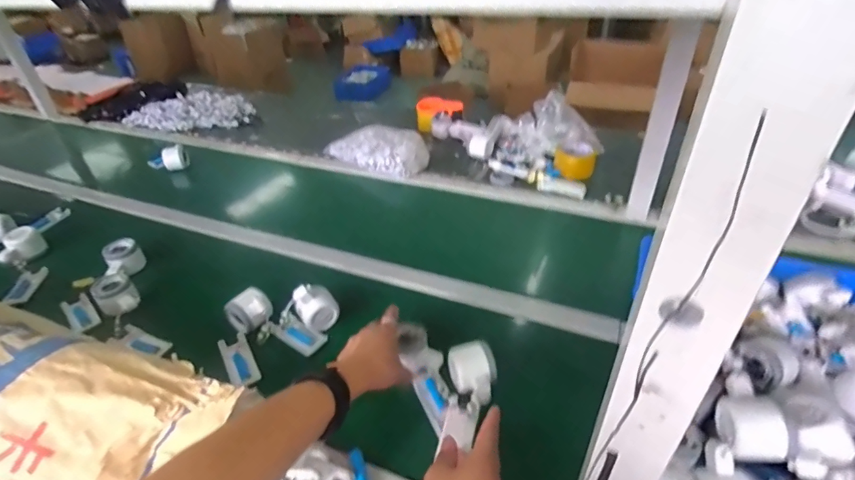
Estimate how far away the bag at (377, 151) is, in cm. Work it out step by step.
Edge pixels: (326, 146), (428, 163)
True size ≈ 27.5 cm
Apparent size = √((428 - 326)² + (163 - 146)²) = 103 px
Focal length ≈ 450 px
Distance from the camera = focal length × true size / apparent size = 450 × 27.5 / 103 = 120.1 cm
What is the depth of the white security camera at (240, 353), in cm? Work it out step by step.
Edge pixels: (252, 286), (235, 385)
True size ≈ 15.4 cm
Apparent size = √((252 - 235)² + (385 - 286)²) = 100 px
Distance from the camera = focal length × true size / apparent size = 450 × 15.4 / 100 = 69.3 cm
